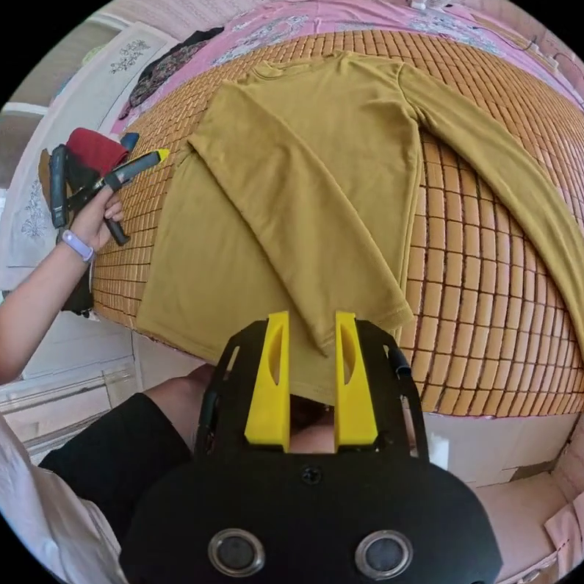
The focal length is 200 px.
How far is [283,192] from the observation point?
26.0 cm

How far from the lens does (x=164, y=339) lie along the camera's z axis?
0.327m

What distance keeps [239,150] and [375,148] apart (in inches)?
8.36

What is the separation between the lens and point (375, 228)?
0.218 metres

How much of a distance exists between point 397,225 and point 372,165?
8.5 cm

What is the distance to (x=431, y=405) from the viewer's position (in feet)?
0.612

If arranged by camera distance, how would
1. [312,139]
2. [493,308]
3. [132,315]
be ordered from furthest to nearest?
1. [132,315]
2. [312,139]
3. [493,308]

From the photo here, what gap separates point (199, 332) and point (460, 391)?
379mm

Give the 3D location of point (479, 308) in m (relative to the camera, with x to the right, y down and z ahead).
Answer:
(0.213, 0.014, 0.172)

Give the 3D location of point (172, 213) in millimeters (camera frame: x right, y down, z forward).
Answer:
(-225, -151, 340)

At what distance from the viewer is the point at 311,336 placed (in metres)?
0.233

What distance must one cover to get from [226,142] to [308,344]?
1.196 feet

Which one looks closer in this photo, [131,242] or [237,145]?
[237,145]

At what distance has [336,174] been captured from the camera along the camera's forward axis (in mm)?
234

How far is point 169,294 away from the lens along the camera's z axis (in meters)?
0.334

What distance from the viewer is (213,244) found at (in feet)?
0.990

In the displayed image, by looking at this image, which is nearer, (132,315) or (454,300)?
(454,300)

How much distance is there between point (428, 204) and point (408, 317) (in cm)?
13.7

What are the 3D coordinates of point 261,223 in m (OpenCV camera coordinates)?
(-0.043, -0.093, 0.272)

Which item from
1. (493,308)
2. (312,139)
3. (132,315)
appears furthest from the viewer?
(132,315)

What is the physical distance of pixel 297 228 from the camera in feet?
0.825

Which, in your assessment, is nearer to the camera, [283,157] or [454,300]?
[454,300]

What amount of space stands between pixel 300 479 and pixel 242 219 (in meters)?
0.298
